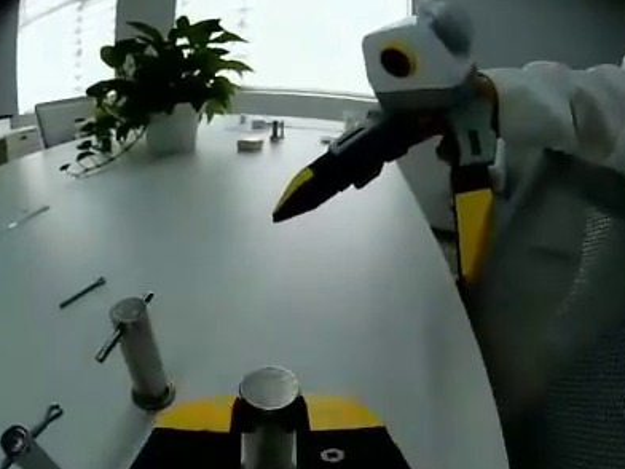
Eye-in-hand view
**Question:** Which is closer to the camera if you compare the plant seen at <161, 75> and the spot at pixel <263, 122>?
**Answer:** the plant seen at <161, 75>

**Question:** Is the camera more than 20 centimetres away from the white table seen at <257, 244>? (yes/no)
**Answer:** yes

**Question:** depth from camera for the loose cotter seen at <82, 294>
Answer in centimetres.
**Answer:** ~23.4 centimetres

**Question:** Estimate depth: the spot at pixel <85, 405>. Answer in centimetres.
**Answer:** ~14.3 centimetres

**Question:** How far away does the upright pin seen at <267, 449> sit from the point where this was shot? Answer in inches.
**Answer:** ~4.1 inches

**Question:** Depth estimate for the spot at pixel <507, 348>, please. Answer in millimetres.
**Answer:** ~235 millimetres

